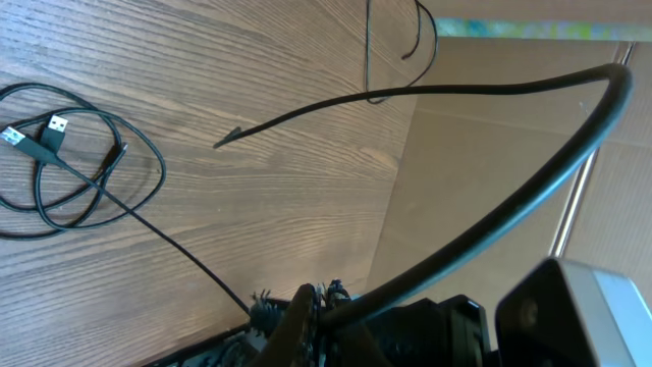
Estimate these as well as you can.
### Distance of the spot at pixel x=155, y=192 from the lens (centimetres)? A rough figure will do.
40 centimetres

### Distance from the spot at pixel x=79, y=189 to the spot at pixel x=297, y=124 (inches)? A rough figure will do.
13 inches

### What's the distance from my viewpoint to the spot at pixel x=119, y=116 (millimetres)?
349 millimetres

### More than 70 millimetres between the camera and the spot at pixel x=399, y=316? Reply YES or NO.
YES

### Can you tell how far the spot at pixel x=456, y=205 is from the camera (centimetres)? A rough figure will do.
90 centimetres

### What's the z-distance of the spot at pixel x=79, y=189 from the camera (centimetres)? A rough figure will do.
34 centimetres

